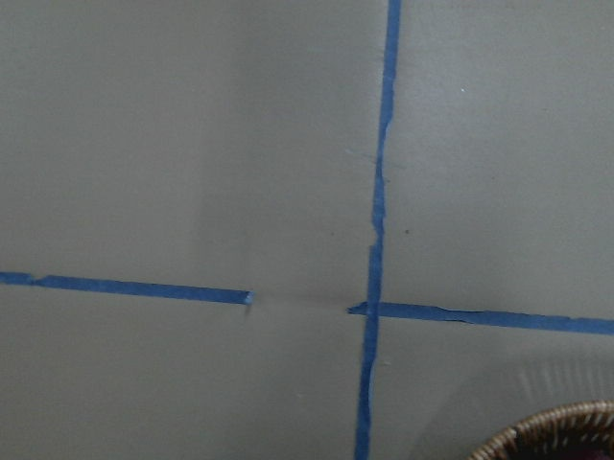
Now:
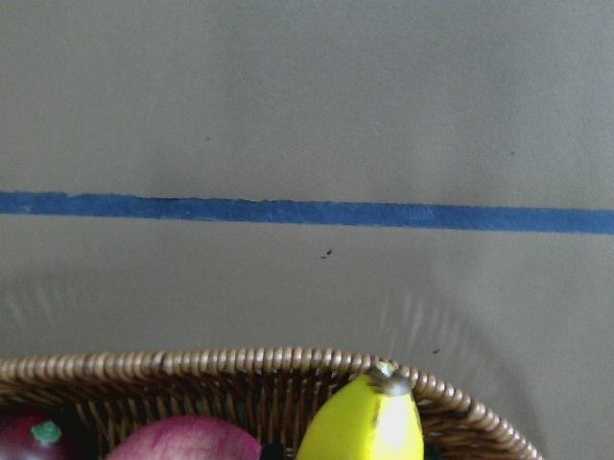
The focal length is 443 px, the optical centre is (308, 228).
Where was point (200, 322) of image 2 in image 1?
out of view
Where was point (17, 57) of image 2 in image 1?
[541, 236]
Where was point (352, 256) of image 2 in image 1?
out of view
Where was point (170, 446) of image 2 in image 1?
out of view
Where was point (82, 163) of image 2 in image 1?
[579, 299]
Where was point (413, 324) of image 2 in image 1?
out of view
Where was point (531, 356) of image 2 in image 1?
out of view
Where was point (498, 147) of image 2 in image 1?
out of view
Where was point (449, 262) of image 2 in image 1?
out of view
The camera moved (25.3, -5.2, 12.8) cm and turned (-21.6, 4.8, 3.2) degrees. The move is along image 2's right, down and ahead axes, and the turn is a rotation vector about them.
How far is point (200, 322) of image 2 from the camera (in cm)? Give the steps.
Same point in image 1: out of view, so can't triangulate
Depth by eye ≈ 19.5 cm
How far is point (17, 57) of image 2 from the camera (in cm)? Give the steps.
Same point in image 1: (541, 236)
Lens distortion: small
Corrected for the turn = (541, 236) rotated by (21.6, -4.8, -3.2) degrees = (505, 52)
Parallax in x = 505 − 17 = 488 px
Pixels from centre = 505 − 308 = 197 px
Depth = (focal length × move right − pixels from centre × move ahead) ÷ parallax = (443 × 25.3 − 197 × 12.8) ÷ 488 = (11207.9 − 2521.6) ÷ 488 = 8686.3 ÷ 488 = 17.8 cm
